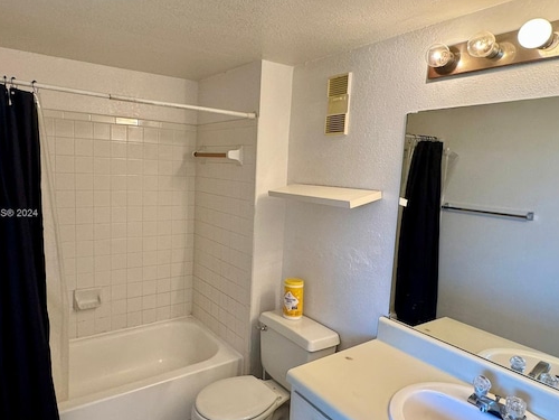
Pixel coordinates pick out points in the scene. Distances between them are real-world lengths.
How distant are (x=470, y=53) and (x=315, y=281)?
1281 millimetres

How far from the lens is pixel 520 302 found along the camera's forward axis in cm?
134

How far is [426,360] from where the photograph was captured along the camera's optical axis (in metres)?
1.53

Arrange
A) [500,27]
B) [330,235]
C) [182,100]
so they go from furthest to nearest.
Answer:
[182,100], [330,235], [500,27]

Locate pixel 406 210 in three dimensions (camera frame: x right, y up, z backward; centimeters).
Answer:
(55, 0, -164)

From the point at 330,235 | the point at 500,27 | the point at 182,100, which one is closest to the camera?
the point at 500,27

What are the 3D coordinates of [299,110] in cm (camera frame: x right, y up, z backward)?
(11, 58, -217)

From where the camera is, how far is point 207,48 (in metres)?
1.89

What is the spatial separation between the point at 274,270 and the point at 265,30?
134 cm

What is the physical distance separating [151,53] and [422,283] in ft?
5.88

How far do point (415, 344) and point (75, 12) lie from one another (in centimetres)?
194

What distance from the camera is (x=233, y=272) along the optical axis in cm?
236

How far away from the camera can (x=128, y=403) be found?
73.5 inches

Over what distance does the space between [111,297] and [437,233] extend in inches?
83.1

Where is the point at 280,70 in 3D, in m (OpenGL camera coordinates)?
(0.00, 0.81, -2.15)

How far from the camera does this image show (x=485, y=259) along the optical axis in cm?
144

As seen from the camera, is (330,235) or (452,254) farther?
(330,235)

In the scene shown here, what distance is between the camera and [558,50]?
47.5 inches

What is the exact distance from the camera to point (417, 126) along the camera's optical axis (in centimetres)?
159

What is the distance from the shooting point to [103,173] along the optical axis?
236 cm

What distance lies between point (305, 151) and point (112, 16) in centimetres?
116

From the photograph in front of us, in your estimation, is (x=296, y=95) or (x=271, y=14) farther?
(x=296, y=95)

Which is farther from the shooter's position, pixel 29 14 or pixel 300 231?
pixel 300 231
